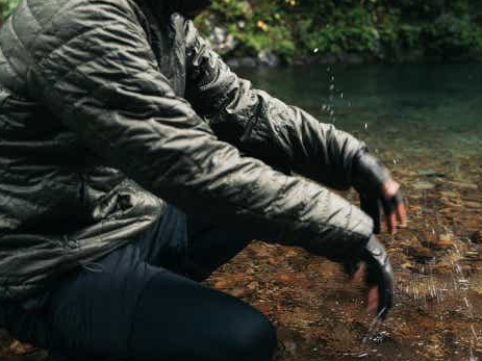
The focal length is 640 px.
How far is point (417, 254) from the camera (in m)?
4.062
